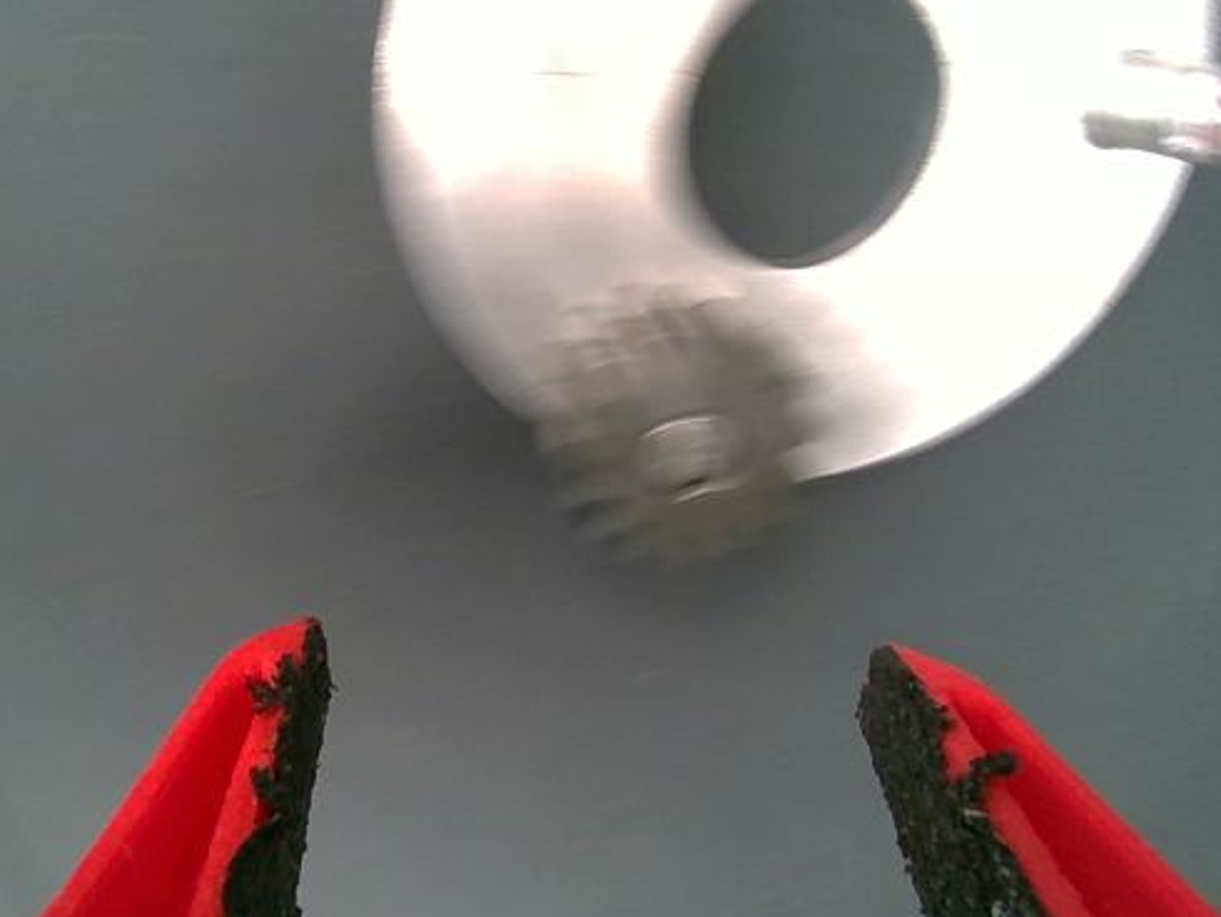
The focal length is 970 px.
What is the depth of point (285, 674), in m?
0.09
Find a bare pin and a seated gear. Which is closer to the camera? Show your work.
Bare pin: pixel (1189, 103), depth ≈ 16.4 cm
Seated gear: pixel (676, 439), depth ≈ 18.7 cm
Comparison: 16.4 < 18.7
Closer: bare pin
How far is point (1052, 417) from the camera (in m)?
0.20
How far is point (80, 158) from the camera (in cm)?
16.5
